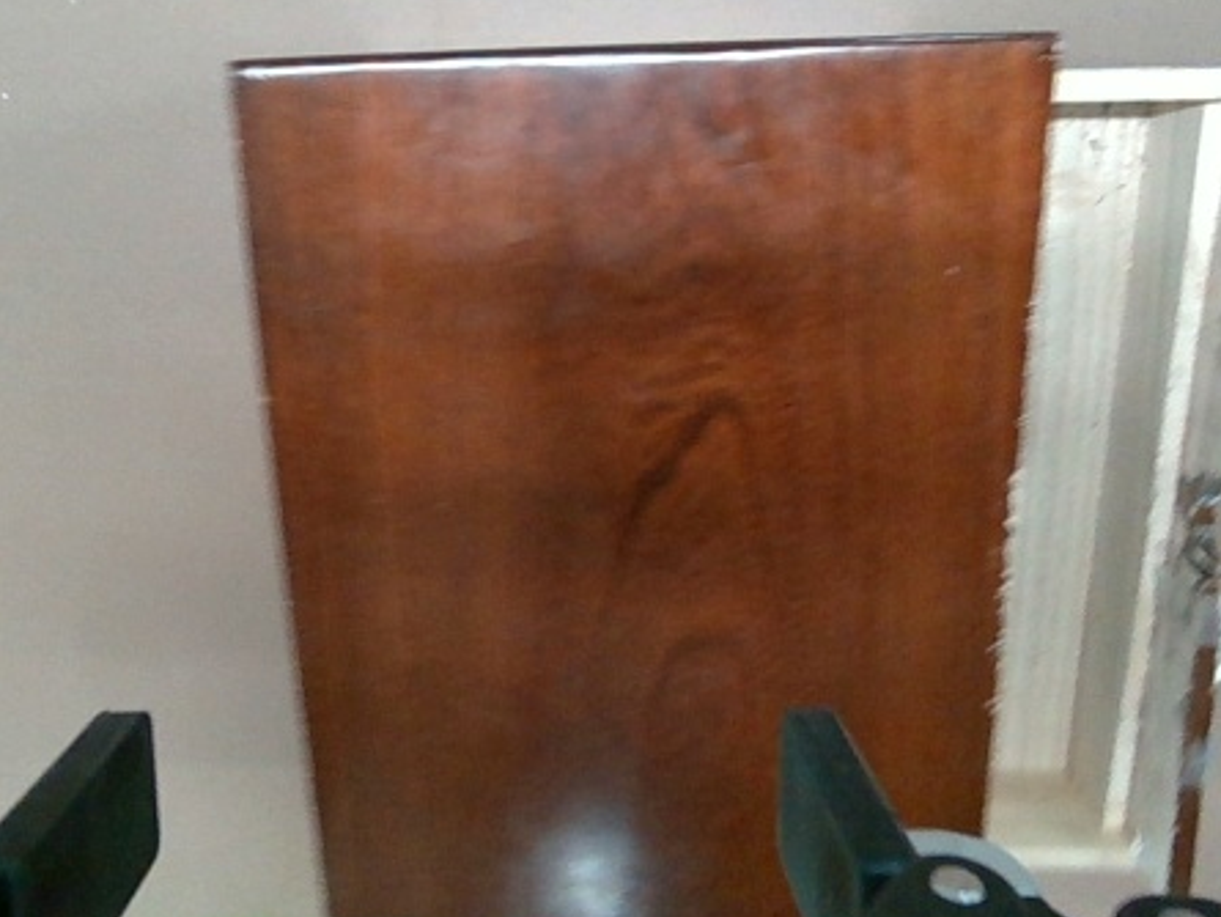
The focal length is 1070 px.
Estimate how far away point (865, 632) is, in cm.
37.4
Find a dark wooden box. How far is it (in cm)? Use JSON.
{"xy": [635, 501], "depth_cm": 36.7}
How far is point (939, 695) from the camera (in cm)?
37.8
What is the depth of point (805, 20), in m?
0.515
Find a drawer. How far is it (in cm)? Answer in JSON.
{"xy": [1087, 501], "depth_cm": 44.1}
